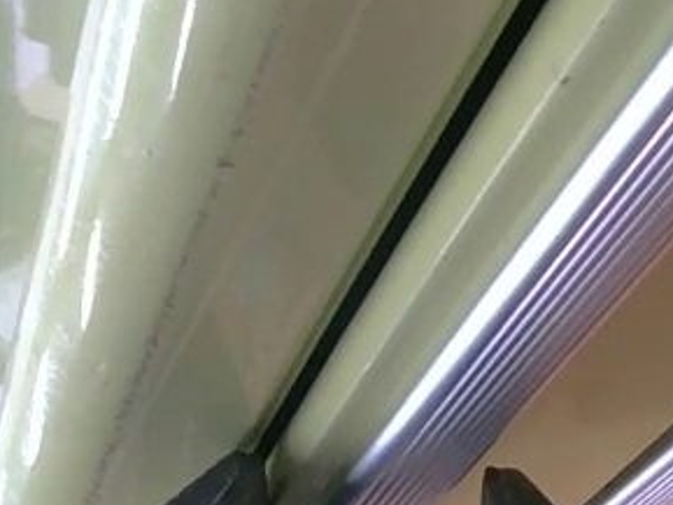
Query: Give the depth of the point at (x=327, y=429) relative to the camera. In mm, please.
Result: About 133 millimetres.
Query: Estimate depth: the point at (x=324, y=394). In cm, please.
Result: The depth is 13.4 centimetres.
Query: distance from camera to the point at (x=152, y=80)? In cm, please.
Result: It's about 9.9 centimetres away.
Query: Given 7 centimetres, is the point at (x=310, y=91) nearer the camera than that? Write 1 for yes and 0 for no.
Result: 0
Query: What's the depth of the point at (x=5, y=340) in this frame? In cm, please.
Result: Looks like 16.8 centimetres.
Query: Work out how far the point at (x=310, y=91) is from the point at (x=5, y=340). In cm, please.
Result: I'd say 9.2 centimetres.
